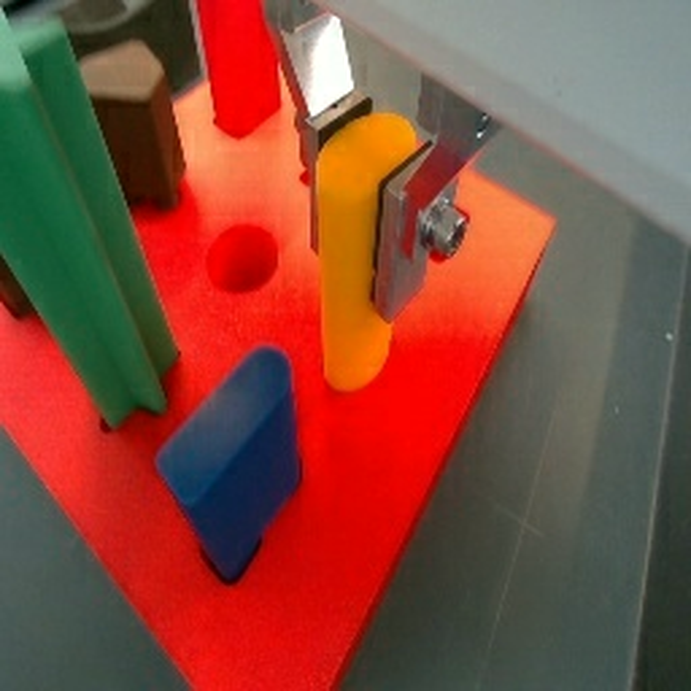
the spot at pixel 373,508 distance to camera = 15.3 centimeters
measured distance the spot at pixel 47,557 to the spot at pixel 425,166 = 20.4 centimeters
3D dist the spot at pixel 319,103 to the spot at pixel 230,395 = 7.1 centimeters
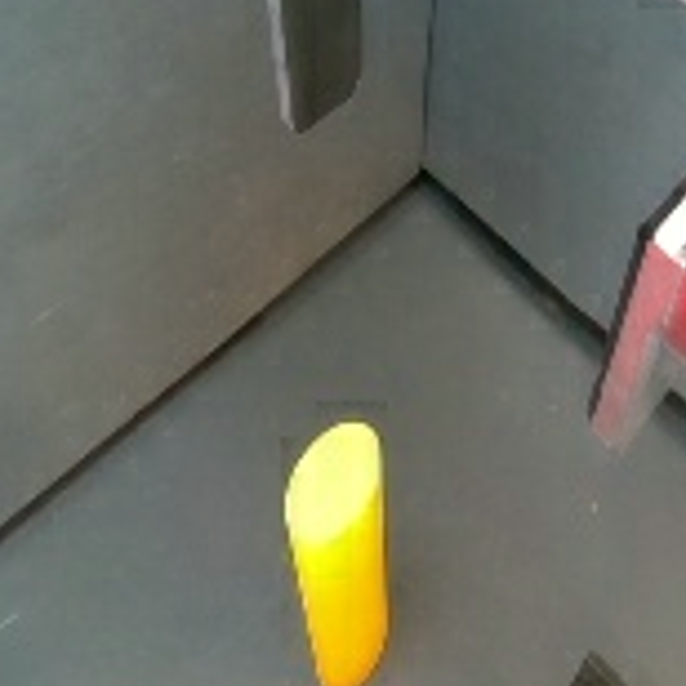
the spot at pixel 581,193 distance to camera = 34.8 centimeters
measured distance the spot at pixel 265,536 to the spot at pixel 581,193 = 20.1 centimeters
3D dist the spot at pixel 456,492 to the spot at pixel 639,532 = 8.3 centimeters
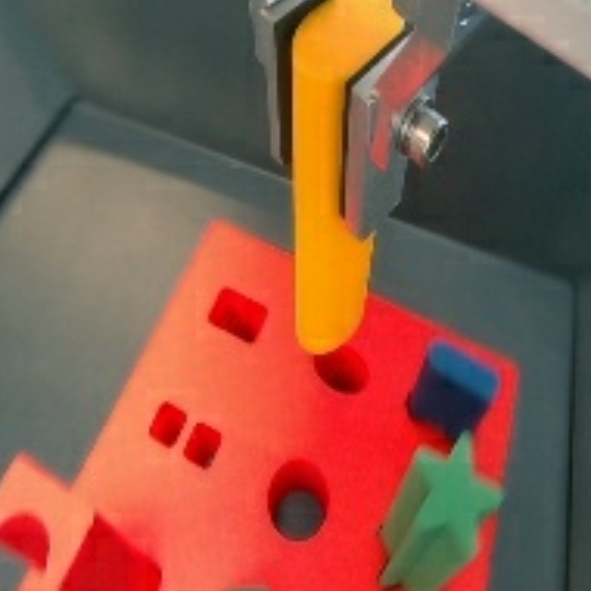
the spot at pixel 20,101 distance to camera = 46.4 centimeters
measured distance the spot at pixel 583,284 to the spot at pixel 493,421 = 16.1 centimeters
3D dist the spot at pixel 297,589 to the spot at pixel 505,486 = 16.3 centimeters
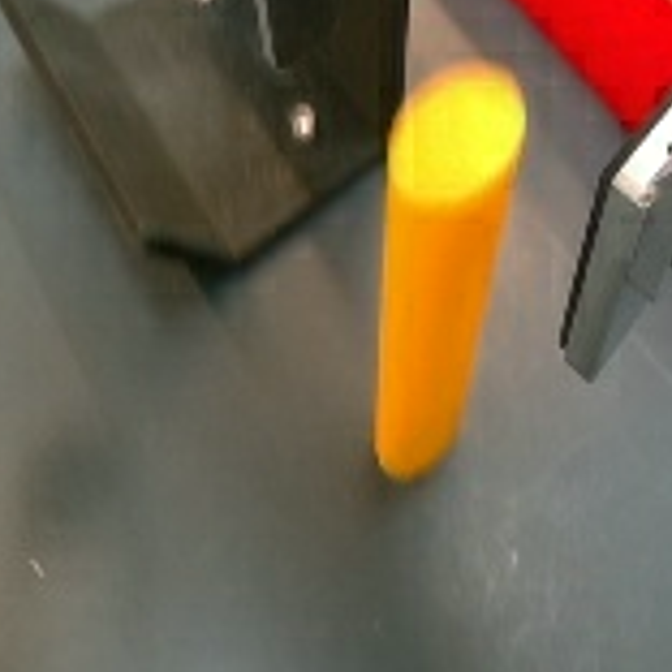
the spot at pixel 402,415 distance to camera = 18.7 centimeters
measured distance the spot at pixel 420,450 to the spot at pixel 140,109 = 15.2 centimeters
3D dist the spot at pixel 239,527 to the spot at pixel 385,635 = 5.0 centimeters
